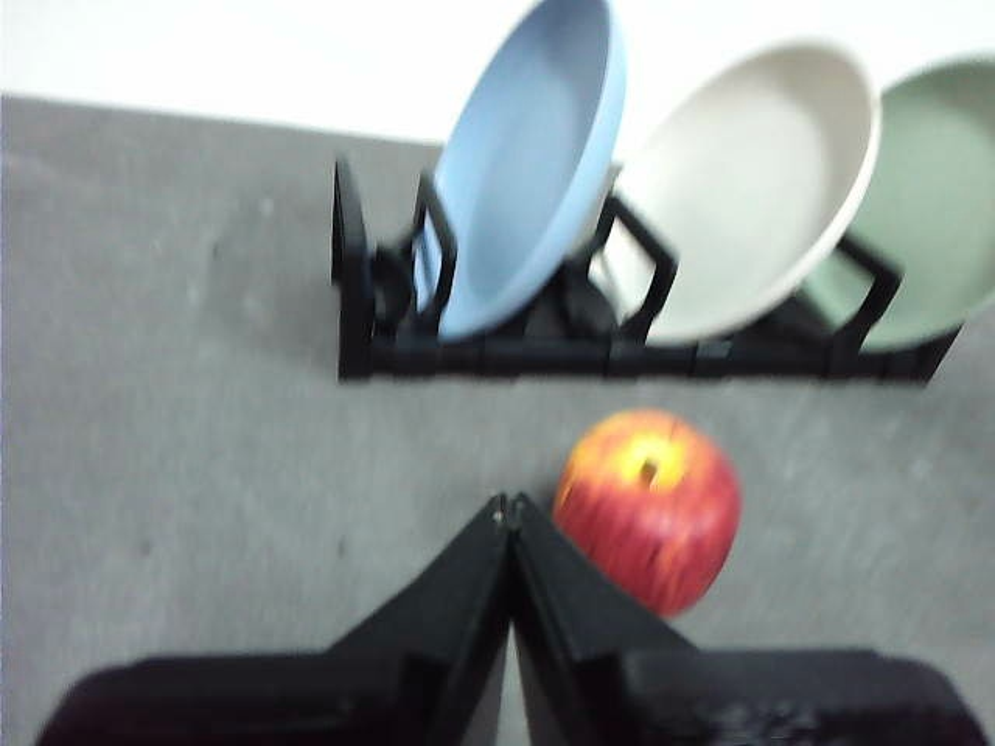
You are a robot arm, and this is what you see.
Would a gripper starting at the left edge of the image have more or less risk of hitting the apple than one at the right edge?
Less
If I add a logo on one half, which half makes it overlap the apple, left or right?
Right
